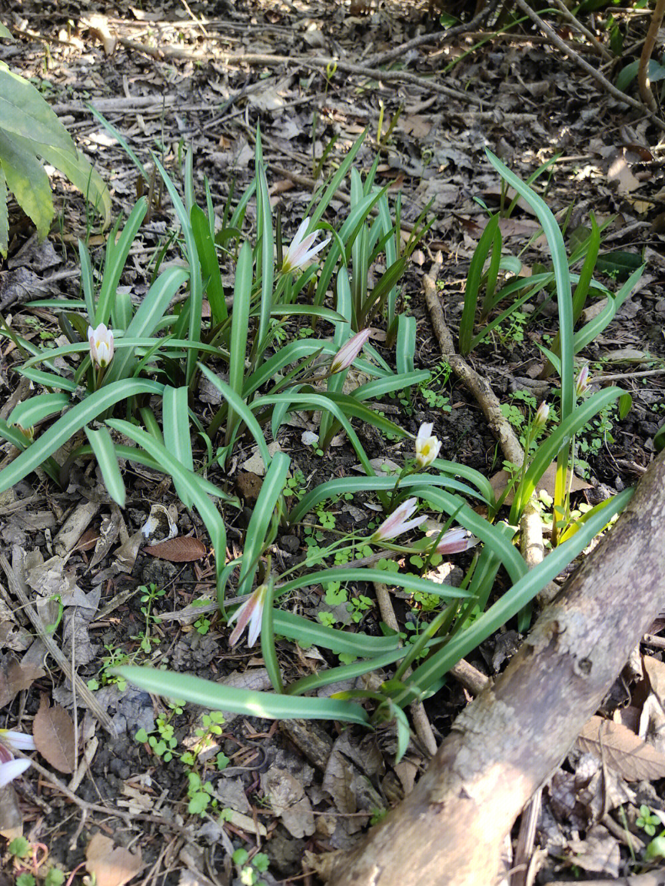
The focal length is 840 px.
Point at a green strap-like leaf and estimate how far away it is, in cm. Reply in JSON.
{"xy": [239, 697], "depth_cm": 44.0}
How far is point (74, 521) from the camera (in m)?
0.59
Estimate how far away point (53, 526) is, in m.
0.59
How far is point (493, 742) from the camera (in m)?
0.44
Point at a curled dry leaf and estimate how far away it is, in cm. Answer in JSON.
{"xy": [54, 736], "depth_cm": 49.1}
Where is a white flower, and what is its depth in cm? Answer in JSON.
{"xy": [249, 617], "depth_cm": 47.0}
